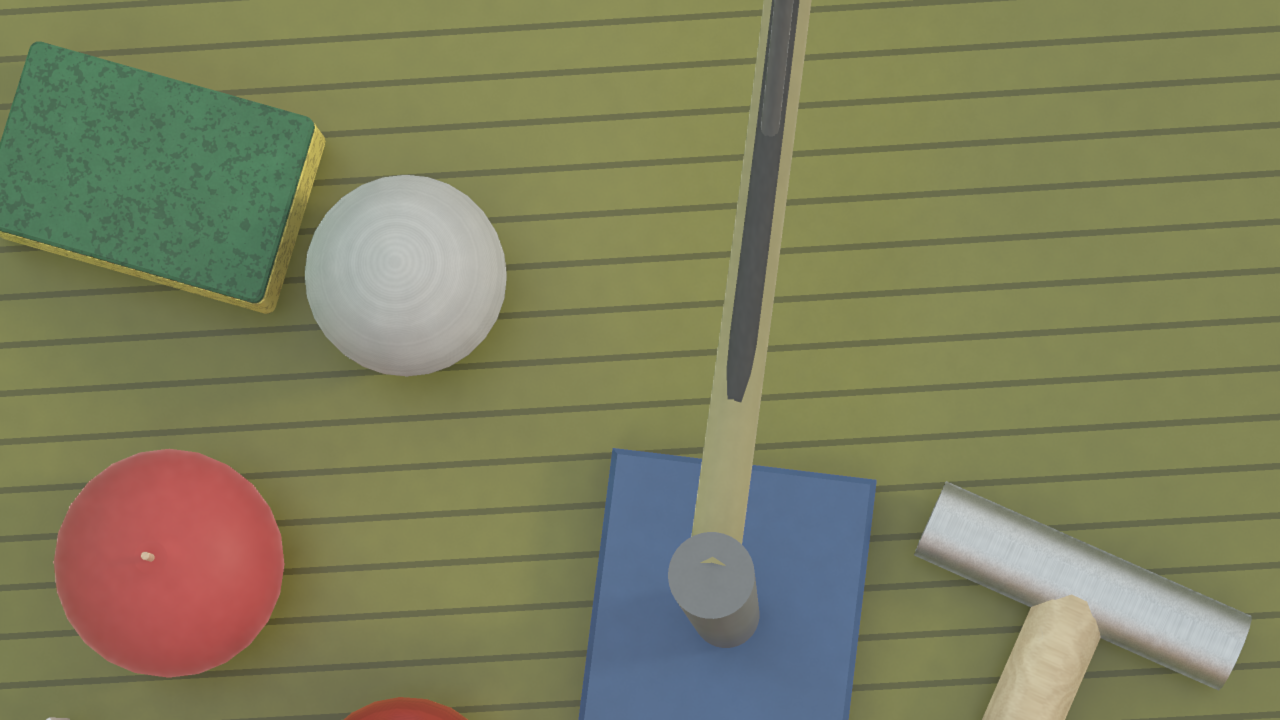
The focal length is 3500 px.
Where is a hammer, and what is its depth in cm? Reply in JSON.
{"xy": [1074, 605], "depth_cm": 115.0}
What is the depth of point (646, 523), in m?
1.169
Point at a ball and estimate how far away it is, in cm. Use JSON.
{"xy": [405, 275], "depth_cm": 112.9}
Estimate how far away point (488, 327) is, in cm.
115.7
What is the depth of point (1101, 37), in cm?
119.6
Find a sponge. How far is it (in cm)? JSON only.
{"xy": [155, 176], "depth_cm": 116.9}
